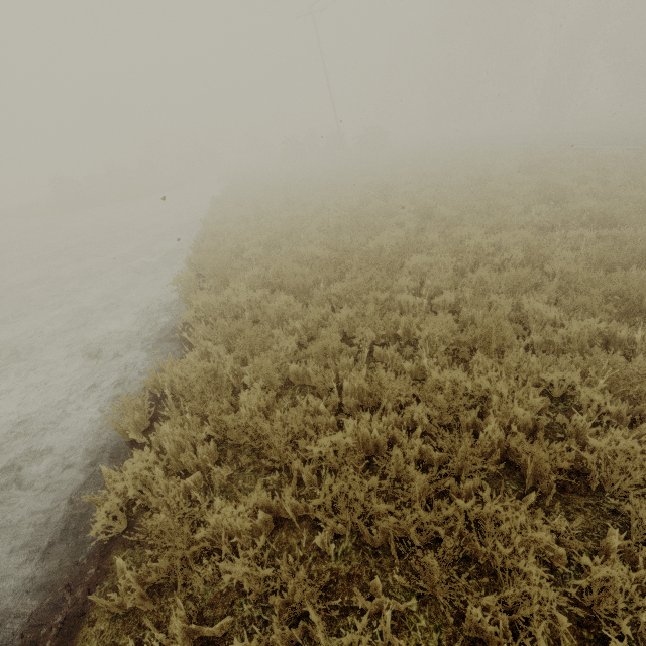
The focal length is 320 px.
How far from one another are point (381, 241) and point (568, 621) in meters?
6.80

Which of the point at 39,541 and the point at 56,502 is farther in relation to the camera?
the point at 56,502

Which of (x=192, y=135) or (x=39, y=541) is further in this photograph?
(x=192, y=135)

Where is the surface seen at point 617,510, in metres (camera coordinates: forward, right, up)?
(2.71, 2.47, -1.57)

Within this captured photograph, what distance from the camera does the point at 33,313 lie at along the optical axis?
8805mm

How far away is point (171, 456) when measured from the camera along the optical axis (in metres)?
3.50

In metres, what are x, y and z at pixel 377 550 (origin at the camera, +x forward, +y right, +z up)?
(2.70, 0.45, -1.90)

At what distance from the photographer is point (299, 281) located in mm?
6266

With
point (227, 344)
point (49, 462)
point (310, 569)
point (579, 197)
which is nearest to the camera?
point (310, 569)

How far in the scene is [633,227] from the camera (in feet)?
22.8

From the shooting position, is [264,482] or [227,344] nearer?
[264,482]

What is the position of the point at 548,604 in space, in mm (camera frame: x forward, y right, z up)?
(1797, 1255, -1564)

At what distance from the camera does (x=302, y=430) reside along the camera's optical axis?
3502 millimetres

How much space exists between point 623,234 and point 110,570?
9.42 m

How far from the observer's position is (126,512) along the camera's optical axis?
329 centimetres

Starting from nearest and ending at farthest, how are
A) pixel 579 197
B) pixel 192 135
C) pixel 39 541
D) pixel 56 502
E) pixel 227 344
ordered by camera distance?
pixel 39 541 → pixel 56 502 → pixel 227 344 → pixel 579 197 → pixel 192 135

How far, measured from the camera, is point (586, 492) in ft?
9.41

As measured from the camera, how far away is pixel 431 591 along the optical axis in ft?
7.73

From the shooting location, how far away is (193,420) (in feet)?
12.1

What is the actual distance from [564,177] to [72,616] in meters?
15.6

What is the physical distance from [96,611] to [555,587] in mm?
3535

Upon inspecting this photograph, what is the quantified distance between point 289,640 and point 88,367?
5.81 m
